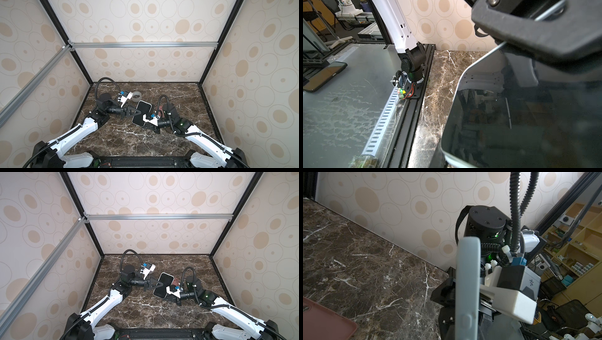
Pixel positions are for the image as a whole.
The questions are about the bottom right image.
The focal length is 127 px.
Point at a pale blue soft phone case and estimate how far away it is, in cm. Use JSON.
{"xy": [467, 302], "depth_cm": 5.7}
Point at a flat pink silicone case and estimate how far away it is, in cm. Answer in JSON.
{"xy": [313, 322], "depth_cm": 28.0}
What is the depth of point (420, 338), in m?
0.390
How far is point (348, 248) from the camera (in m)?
0.461
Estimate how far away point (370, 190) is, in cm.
58.6
